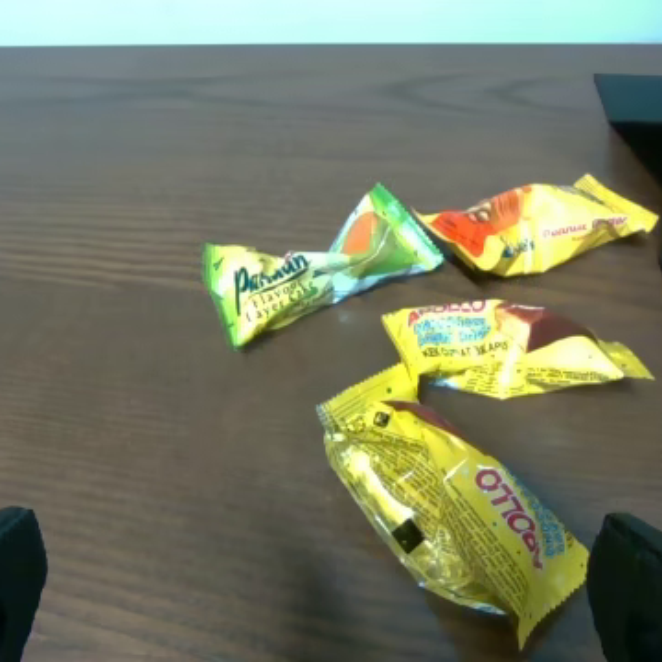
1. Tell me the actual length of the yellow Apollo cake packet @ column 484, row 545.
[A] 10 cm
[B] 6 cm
A
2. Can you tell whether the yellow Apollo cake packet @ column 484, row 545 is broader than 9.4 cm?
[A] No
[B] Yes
A
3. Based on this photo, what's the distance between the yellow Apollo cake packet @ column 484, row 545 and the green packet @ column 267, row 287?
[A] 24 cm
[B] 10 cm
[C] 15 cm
C
